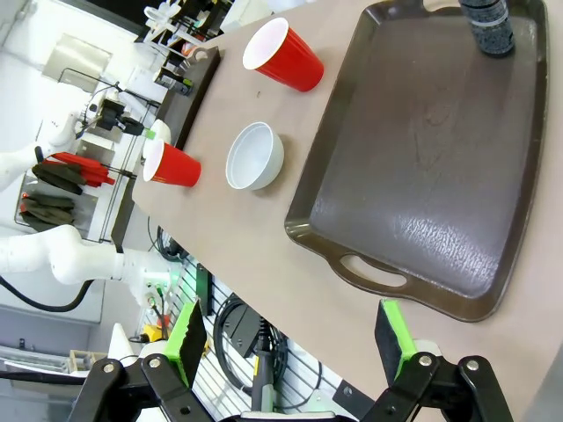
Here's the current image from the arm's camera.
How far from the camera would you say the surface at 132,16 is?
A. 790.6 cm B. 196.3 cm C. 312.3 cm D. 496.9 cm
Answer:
C.
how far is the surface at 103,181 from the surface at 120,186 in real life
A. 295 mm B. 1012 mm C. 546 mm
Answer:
A.
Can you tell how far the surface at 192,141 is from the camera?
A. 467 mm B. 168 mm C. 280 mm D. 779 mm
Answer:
D.
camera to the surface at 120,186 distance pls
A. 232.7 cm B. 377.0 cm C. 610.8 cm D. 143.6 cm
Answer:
B.
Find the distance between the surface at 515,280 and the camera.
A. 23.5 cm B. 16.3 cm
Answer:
A.
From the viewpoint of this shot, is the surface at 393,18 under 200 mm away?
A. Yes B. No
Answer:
B.
